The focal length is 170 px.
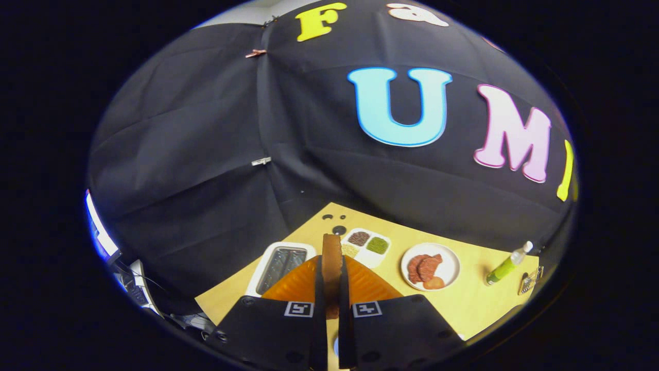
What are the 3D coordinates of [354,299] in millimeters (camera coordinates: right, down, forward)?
(12, 71, 79)

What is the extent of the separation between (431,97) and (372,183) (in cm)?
43.9

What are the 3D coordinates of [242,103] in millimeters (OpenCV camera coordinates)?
(-490, -543, 682)

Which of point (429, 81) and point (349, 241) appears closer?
point (429, 81)

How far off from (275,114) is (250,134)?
187 mm

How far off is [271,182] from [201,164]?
0.45m

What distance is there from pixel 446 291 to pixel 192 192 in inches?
41.49

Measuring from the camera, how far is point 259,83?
0.69 m

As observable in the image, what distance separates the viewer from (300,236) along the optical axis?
62.0 centimetres

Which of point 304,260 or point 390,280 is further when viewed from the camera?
point 390,280

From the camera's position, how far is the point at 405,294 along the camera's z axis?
35.0 cm

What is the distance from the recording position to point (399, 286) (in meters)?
0.38

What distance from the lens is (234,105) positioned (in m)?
0.65

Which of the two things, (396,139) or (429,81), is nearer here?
(429,81)

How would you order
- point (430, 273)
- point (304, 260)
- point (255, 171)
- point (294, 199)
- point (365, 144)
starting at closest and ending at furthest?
point (304, 260), point (430, 273), point (365, 144), point (255, 171), point (294, 199)

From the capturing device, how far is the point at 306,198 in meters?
1.02

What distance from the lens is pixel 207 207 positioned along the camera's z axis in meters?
0.65

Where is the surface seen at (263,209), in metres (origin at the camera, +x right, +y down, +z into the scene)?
(-0.411, 0.116, 0.924)

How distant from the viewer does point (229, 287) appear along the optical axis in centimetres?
35.2

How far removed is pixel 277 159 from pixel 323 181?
312 millimetres

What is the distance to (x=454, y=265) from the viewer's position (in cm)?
38.5

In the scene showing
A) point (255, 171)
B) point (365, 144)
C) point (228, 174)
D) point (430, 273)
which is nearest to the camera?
point (430, 273)

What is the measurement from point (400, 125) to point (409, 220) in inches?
16.87
